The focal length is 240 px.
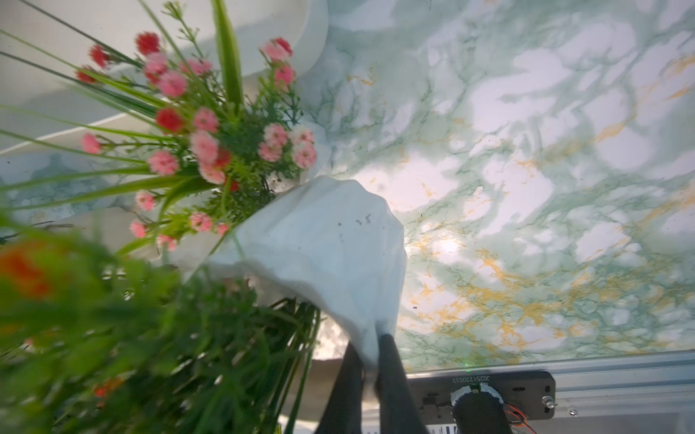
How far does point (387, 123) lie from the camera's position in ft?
0.796

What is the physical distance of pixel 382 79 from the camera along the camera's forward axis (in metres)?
0.232

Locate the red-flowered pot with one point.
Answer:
(206, 148)

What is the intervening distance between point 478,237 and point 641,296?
199mm

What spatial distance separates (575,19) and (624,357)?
36.3cm

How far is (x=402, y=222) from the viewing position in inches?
10.62

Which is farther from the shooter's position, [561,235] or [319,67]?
[561,235]

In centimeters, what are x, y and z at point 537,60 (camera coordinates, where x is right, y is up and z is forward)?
(16.0, 12.9, 21.9)

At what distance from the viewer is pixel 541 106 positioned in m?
0.229

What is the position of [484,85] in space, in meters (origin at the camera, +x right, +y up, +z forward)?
(0.116, 0.111, 0.228)

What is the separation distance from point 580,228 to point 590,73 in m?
0.142

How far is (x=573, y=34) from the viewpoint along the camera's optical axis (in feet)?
0.695

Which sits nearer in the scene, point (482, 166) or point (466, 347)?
point (482, 166)

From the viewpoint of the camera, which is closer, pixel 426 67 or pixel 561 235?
pixel 426 67

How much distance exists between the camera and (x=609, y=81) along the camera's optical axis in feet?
0.721

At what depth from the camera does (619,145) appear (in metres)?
0.234

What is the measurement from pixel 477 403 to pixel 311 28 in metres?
0.456

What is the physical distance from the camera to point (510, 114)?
233 mm
